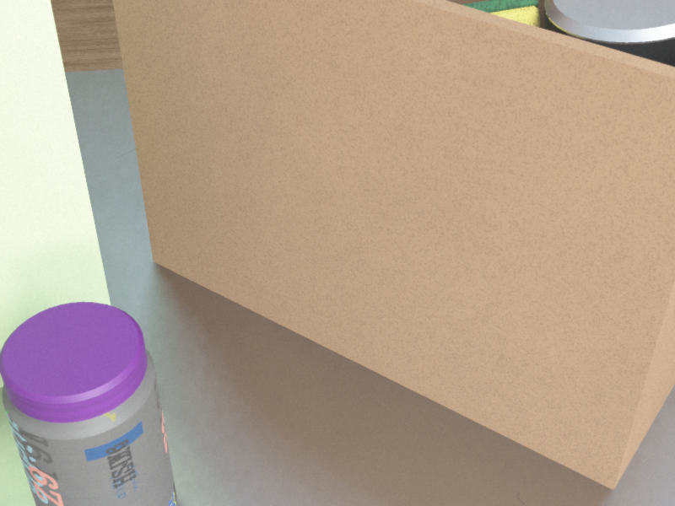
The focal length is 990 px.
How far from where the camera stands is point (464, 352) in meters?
0.489

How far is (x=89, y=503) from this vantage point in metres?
0.413

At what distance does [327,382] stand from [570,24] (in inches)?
8.73

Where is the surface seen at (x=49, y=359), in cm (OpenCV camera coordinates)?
(-11.4, 4.2, 39.2)

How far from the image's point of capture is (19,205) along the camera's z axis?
0.469 metres

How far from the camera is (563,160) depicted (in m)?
0.393

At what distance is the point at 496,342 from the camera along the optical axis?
472 mm

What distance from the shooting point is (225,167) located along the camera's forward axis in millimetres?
520

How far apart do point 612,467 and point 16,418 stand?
0.893 ft

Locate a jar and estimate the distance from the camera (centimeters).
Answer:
(87, 409), 38.1 centimeters

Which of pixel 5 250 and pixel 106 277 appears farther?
pixel 106 277

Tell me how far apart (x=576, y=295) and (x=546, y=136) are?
76 mm

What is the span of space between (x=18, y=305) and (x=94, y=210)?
0.157 metres

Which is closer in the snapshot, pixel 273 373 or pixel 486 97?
pixel 486 97

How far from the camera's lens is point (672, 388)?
531mm

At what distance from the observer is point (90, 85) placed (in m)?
0.773

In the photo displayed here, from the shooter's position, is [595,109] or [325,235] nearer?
[595,109]

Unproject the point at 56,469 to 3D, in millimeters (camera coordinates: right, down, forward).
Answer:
(-113, 87, 399)
